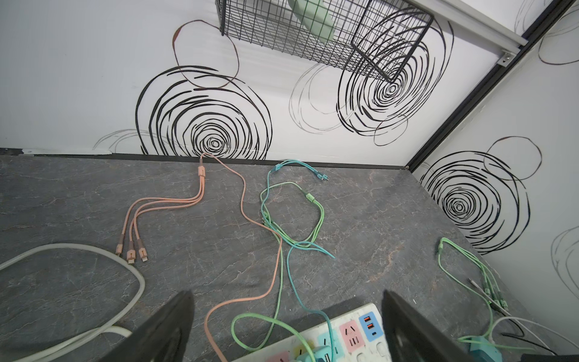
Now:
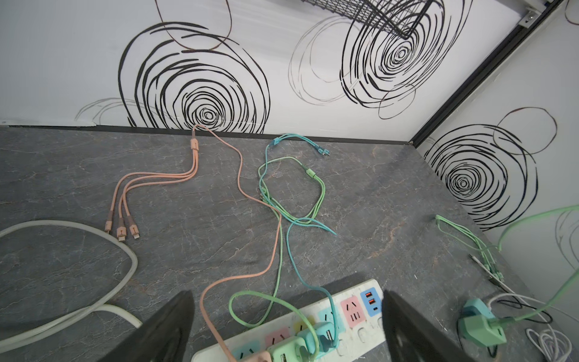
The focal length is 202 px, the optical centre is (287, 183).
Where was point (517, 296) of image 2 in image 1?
[516, 320]
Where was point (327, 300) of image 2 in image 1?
[326, 325]
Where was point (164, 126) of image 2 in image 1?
[173, 153]
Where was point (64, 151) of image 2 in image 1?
[82, 178]
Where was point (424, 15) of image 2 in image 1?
[411, 57]
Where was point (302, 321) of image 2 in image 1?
[302, 344]
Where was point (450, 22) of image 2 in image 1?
[435, 62]
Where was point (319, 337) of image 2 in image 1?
[317, 359]
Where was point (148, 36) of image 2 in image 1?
[165, 77]
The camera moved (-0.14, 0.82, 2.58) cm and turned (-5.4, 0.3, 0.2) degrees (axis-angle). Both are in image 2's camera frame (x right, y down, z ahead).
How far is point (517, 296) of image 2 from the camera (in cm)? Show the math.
Same point in image 1: (516, 320)
Lens distortion: small, but non-square pixels can throw off triangulation
Depth ≈ 47.2 cm
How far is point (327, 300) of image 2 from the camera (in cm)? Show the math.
Same point in image 1: (326, 325)
Lens distortion: small, but non-square pixels can throw off triangulation
Depth ≈ 31.6 cm
